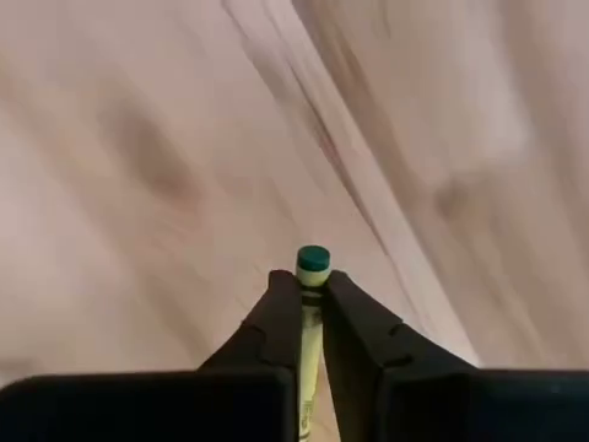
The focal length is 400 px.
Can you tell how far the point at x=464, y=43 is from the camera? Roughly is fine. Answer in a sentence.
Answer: The camera is 12 centimeters from the point at x=464, y=43.
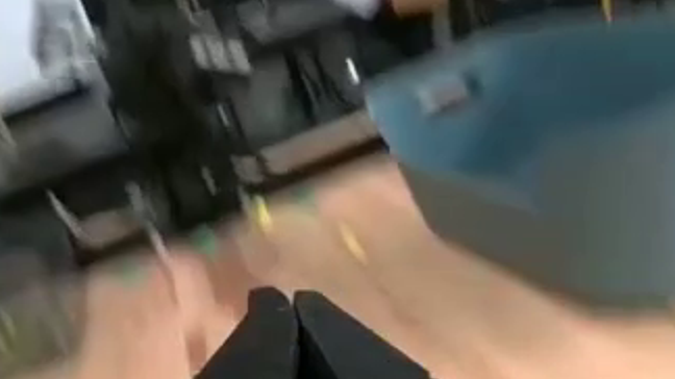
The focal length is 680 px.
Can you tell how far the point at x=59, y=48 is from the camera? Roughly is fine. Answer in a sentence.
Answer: The camera is 54 centimeters from the point at x=59, y=48.
